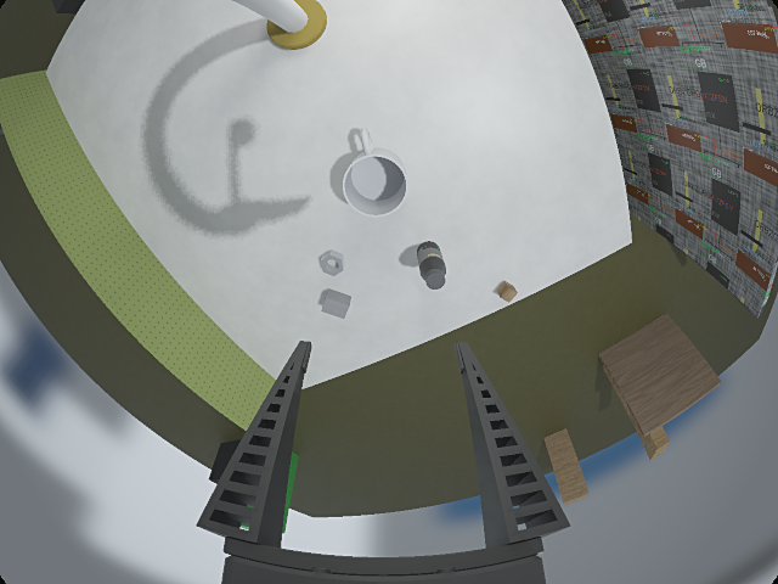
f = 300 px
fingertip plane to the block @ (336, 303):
33.7 cm
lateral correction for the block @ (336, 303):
left: 9.3 cm
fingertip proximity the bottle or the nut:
the bottle
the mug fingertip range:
37.4 cm
